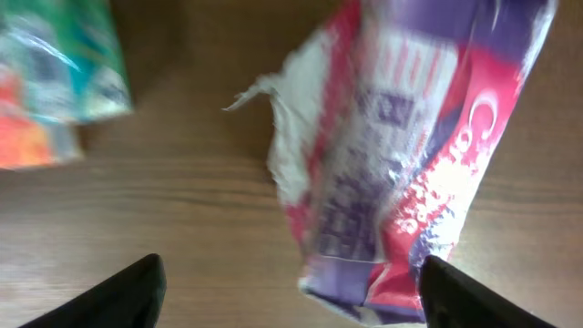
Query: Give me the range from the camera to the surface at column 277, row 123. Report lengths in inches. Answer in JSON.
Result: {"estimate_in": 8.0}
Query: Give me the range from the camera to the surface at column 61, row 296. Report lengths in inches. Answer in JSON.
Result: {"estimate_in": 8.8}
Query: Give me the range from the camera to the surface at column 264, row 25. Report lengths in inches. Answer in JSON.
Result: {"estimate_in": 7.5}
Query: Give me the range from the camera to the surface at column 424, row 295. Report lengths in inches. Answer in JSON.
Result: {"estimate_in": 3.6}
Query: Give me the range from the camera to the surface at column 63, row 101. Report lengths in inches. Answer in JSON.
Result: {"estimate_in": 5.7}
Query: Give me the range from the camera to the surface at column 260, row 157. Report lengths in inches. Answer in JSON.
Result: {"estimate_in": 8.3}
